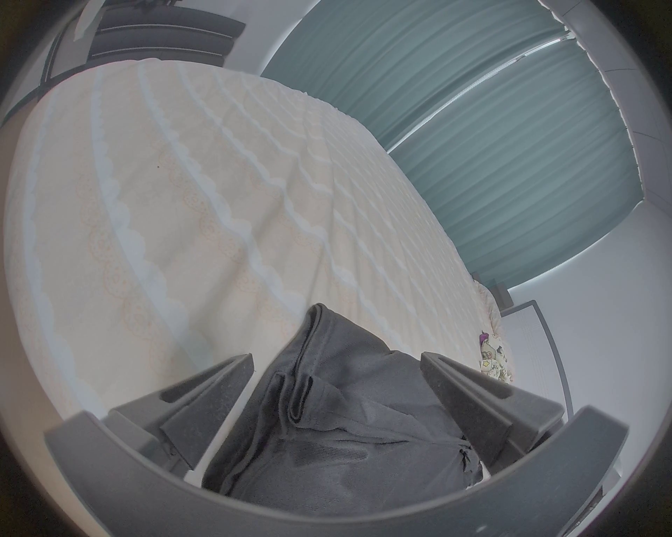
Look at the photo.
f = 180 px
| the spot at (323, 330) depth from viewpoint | 137 millimeters |
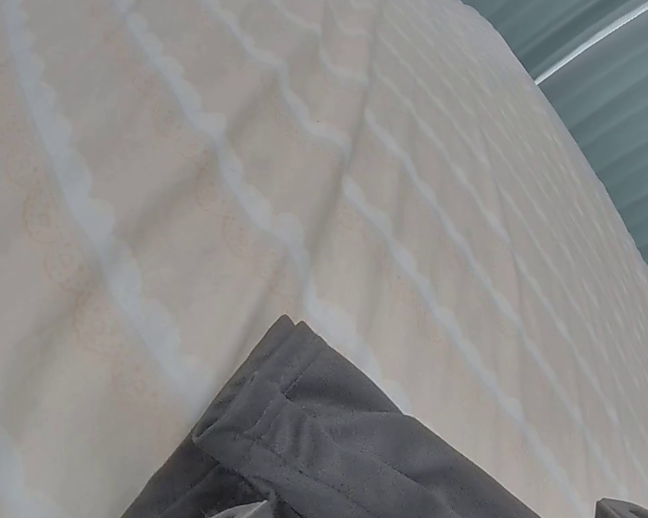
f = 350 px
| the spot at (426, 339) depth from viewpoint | 208 millimeters |
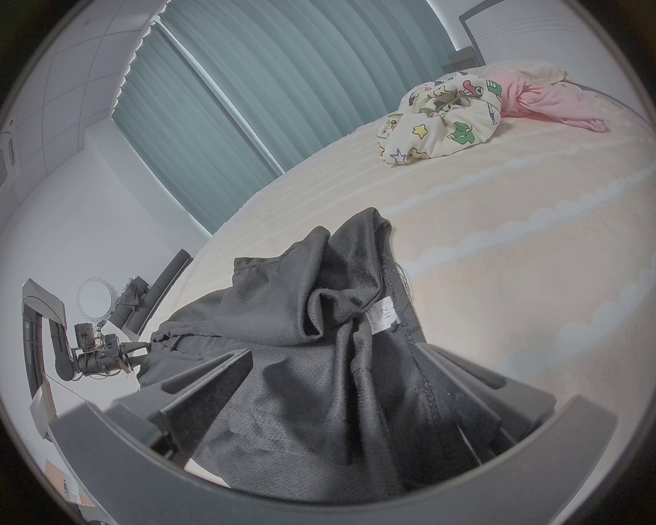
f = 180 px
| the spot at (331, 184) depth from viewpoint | 335 millimeters |
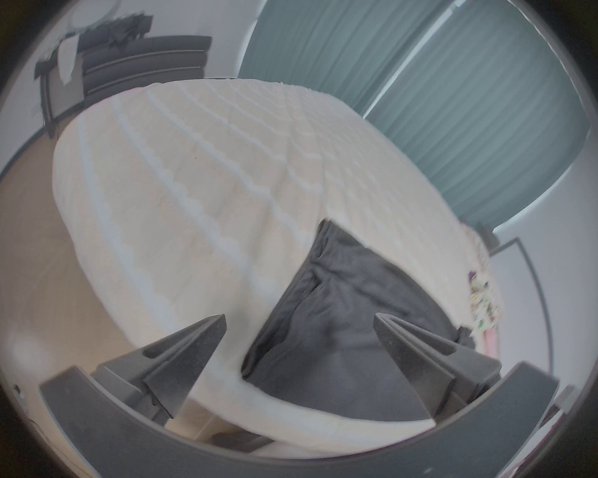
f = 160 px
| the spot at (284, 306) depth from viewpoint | 135 millimeters |
